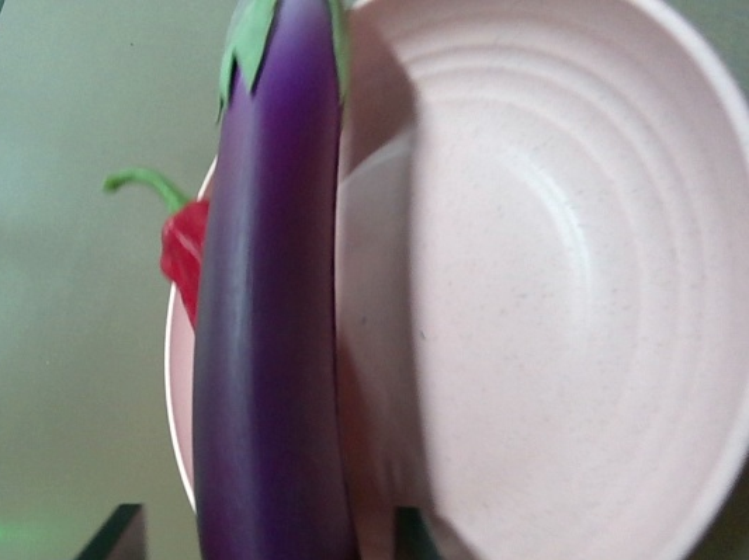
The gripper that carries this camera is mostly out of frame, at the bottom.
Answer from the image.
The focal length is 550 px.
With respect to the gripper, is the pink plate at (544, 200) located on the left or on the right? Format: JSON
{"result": "right"}

